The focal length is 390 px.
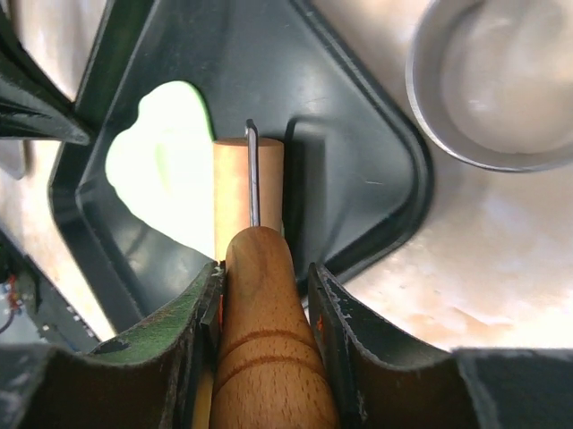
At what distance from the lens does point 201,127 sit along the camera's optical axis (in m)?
0.262

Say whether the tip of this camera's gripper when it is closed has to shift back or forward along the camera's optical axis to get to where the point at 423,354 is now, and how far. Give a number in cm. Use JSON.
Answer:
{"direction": "back", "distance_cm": 8.1}

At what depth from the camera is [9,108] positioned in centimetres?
29.6

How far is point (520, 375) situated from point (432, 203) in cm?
15.9

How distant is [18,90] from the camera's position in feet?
0.928

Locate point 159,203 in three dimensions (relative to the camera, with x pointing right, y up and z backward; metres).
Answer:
(-0.103, 0.009, -0.313)

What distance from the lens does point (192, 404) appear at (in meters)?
0.080

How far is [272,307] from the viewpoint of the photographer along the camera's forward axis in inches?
4.35

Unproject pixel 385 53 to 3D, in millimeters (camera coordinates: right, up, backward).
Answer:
(46, 75, -180)

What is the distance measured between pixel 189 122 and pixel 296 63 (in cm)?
9.5

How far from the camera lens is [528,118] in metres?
0.152

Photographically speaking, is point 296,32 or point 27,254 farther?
point 27,254

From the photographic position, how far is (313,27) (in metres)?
0.197

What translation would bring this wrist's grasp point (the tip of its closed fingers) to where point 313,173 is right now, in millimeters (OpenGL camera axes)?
(21, 45, -72)

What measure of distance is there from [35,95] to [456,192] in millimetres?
302

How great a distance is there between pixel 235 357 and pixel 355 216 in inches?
5.04

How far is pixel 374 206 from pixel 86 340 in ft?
1.465

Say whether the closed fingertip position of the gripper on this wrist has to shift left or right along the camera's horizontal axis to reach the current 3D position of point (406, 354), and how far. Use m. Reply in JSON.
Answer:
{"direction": "right", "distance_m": 0.026}

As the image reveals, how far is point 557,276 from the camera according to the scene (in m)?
0.159

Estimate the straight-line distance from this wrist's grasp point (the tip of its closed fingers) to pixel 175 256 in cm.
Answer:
19.5

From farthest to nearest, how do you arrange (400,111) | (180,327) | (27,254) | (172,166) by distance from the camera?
(27,254), (172,166), (400,111), (180,327)

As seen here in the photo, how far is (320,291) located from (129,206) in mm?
273

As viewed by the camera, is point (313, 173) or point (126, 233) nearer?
point (313, 173)

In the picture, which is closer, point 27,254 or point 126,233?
point 126,233

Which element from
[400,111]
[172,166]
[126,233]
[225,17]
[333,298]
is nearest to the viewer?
[333,298]

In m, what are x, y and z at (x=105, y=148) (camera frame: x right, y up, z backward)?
(-0.165, 0.060, -0.350)

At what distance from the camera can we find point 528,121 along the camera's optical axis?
0.501ft
